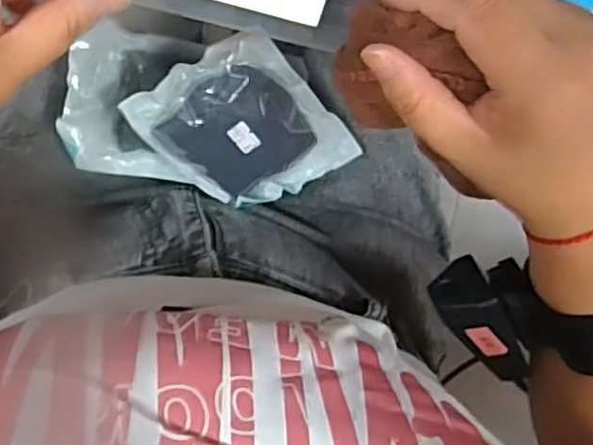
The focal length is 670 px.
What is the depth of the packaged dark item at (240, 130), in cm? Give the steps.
Endpoints: (179, 65), (294, 194)
Physical size ≈ 10.9 cm
Size in the image = √((294 - 179)² + (194 - 65)²) = 173 px
Distance = focal length × physical size / size in the image = 670 × 10.9 / 173 = 42.2 cm
